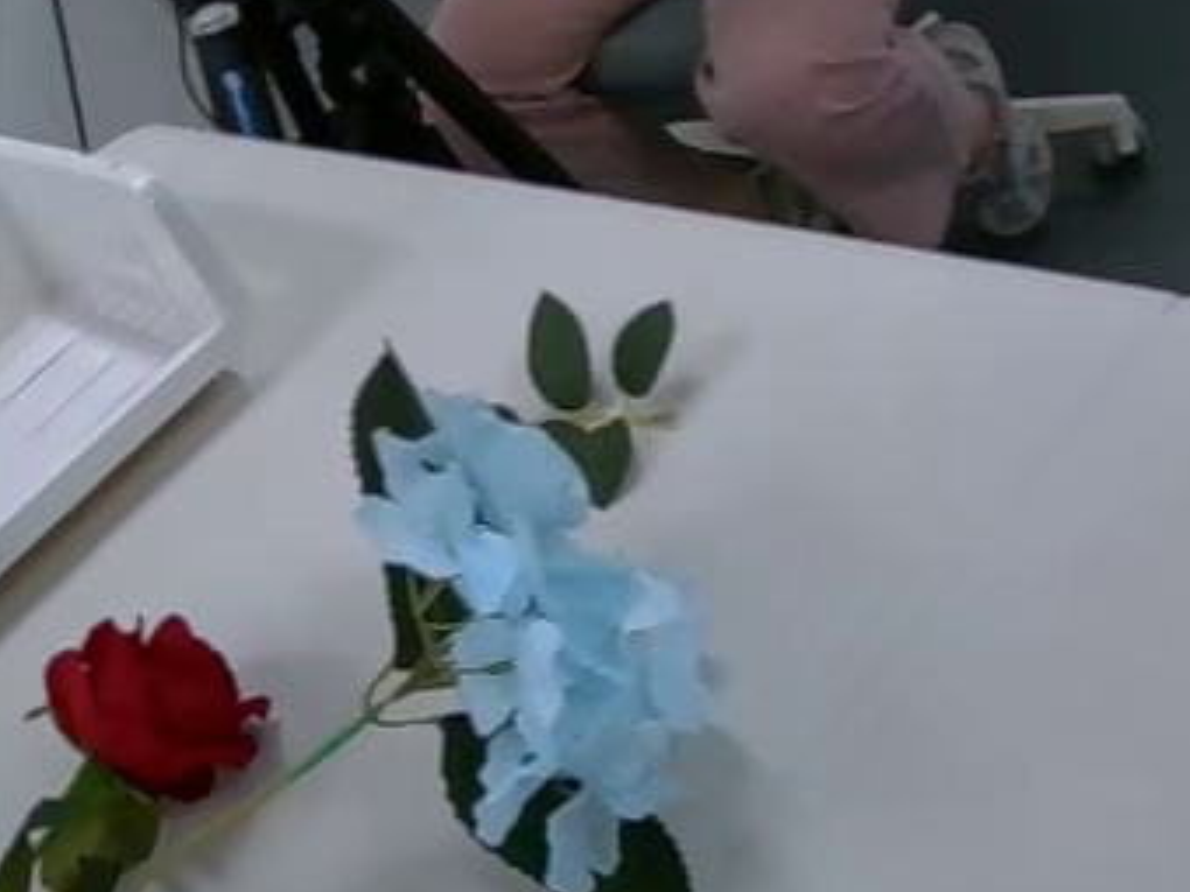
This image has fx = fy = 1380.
How wide is the red flower @ (176, 715), so I know how far to open the claw? A rough figure will do. Say it as you would aloud.
seven centimetres
